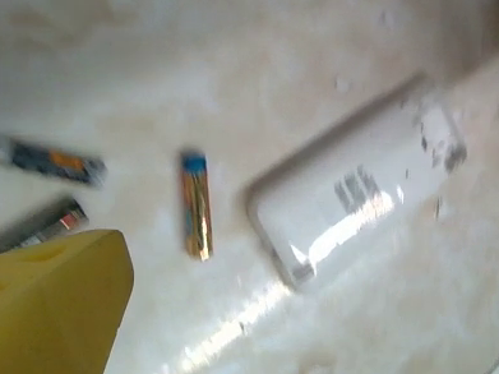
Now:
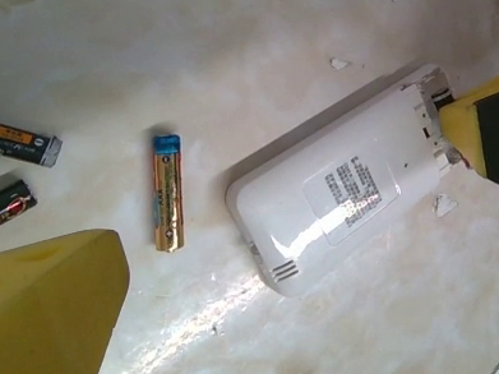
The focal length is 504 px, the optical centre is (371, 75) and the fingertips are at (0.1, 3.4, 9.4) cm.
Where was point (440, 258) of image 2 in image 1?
[443, 258]
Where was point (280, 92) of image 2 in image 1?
[290, 113]
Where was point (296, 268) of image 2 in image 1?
[313, 270]
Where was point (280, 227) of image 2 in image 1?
[296, 234]
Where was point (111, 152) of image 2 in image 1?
[147, 172]
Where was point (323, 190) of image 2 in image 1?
[333, 199]
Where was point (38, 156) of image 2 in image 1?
[88, 179]
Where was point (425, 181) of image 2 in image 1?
[425, 188]
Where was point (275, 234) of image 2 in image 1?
[292, 240]
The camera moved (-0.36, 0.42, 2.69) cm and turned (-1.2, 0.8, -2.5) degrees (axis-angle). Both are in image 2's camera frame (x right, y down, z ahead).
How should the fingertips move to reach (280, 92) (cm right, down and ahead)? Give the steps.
Match in image 1: (290, 113)
Lens distortion: small
Without the rotation = (290, 113) rotated by (1.2, -0.8, 2.5) degrees = (282, 99)
Disparity in y = 99 - 92 = 7 px, too small to triangulate
Depth ≈ 22.3 cm
Right of the camera = (x - centre x) · depth / focal length = (280 - 371) · 22.3 / 504 = -4.0 cm
Down from the camera = (y - centre y) · depth / focal length = (92 - 75) · 22.3 / 504 = 0.8 cm
From the fingertips = (right, down, depth) - fingertips = (-4.0, 0.8, 22.3) - (0.1, 3.4, 9.4) = (-4.1, -2.6, 12.9) cm
Between the fingers? no
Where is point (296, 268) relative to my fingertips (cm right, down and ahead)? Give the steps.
Match in image 1: (313, 270)
Lens distortion: small
Without the rotation = (313, 270) rotated by (1.2, -0.8, 2.5) degrees = (298, 255)
Disparity in y = 255 - 268 = -13 px
Pixels from centre = 255 - 75 = 180 px
Depth = (focal length · move down - pixels from centre · move ahead) / disparity = (504 · 0.42 - 180 · 2.69) / (-13) = (211.68 - 484.2) / (-13) = -272.52 / (-13) = 21.0 cm
Right of the camera = (x - centre x) · depth / focal length = (296 - 371) · 21.0 / 504 = -3.1 cm
Down from the camera = (y - centre y) · depth / focal length = (268 - 75) · 21.0 / 504 = 8.0 cm
From the fingertips = (right, down, depth) - fingertips = (-3.1, 8.0, 21.0) - (0.1, 3.4, 9.4) = (-3.2, 4.6, 11.6) cm
Between the fingers? no
